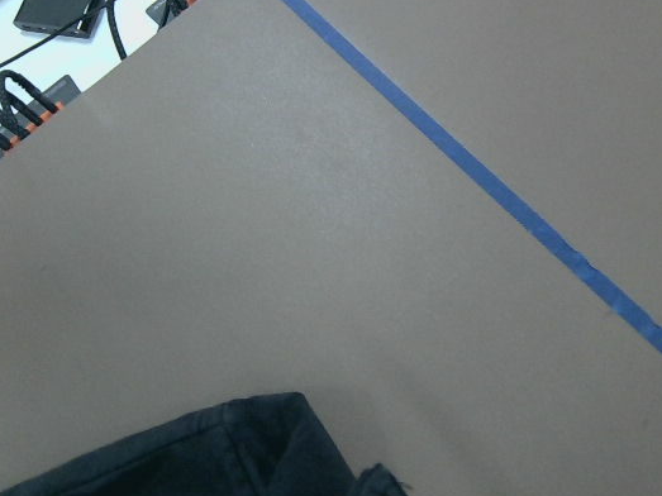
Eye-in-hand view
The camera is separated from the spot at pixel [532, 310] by 28.6 centimeters.
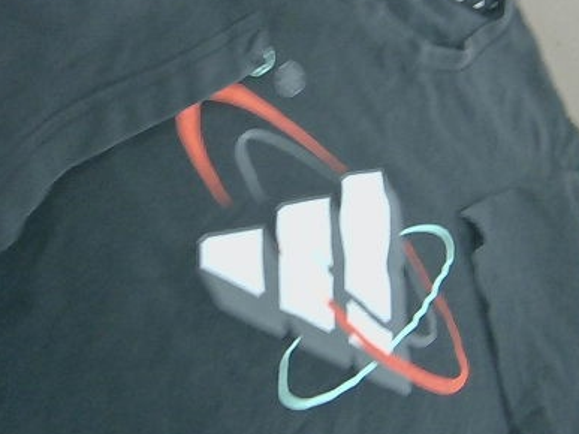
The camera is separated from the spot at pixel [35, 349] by 25.9 centimeters.
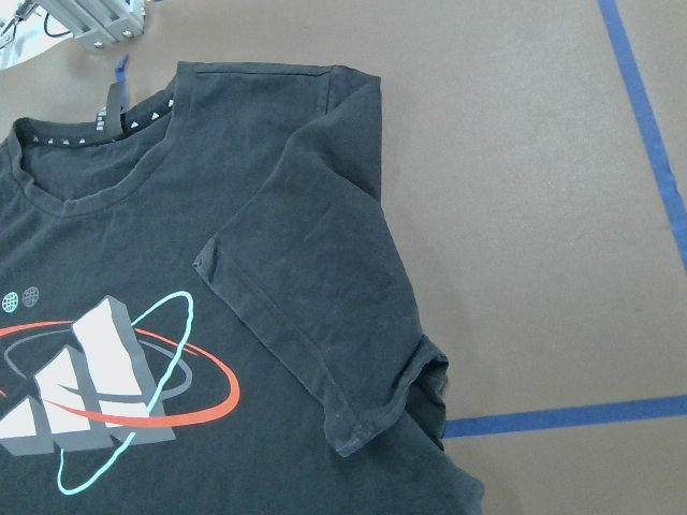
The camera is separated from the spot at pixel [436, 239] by 32.4 centimeters.
